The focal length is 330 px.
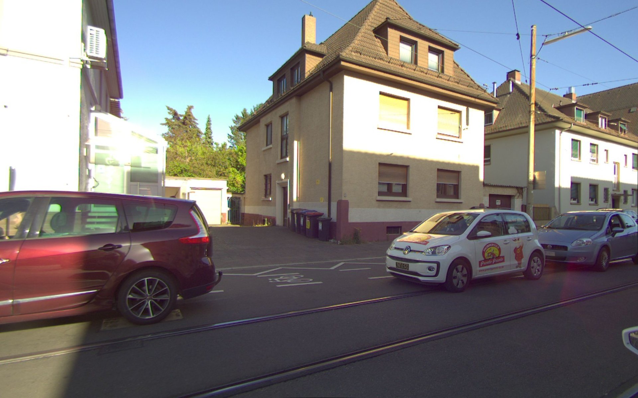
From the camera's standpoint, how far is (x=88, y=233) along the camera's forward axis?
3812mm

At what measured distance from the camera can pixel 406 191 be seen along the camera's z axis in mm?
14878

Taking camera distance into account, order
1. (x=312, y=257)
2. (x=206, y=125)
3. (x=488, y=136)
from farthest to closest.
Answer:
(x=206, y=125) > (x=488, y=136) > (x=312, y=257)

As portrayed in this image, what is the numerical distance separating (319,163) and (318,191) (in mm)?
1215

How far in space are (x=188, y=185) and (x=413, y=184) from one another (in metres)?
16.4

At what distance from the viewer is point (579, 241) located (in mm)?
7989

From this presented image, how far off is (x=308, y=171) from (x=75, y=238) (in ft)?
39.1

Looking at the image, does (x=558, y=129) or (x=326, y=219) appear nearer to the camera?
(x=326, y=219)

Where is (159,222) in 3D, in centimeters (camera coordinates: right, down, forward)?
(-210, 26, 424)

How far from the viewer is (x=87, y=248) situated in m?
3.71

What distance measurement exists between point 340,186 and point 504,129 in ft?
55.8

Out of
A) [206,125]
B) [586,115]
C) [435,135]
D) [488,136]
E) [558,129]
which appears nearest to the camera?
[435,135]

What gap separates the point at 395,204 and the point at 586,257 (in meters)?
7.36

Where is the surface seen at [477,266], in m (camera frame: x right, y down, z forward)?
(2.94, 1.17, 6.14)

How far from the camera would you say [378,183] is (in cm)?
1432

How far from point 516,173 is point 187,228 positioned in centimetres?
2460

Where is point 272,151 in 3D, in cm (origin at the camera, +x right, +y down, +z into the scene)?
(-279, -274, 1852)

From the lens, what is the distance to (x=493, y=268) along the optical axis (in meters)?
6.39

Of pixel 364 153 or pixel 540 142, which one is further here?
pixel 540 142

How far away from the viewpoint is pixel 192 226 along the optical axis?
4.46 metres

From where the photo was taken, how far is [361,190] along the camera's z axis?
13.6 m

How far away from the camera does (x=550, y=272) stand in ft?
24.3

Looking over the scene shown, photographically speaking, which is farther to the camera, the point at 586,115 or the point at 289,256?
the point at 586,115
